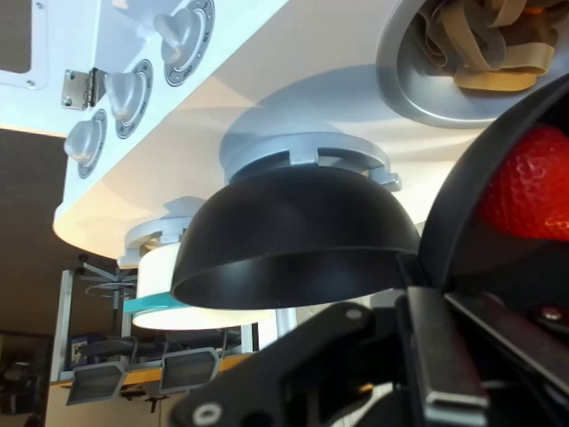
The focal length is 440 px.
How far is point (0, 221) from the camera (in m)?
3.153
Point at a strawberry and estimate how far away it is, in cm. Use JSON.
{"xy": [552, 178], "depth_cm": 15.9}
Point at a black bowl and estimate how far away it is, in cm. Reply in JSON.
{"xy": [297, 237], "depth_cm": 23.1}
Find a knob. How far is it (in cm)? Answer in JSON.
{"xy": [179, 28], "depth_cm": 27.0}
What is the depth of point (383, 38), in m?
0.223
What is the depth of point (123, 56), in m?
0.469
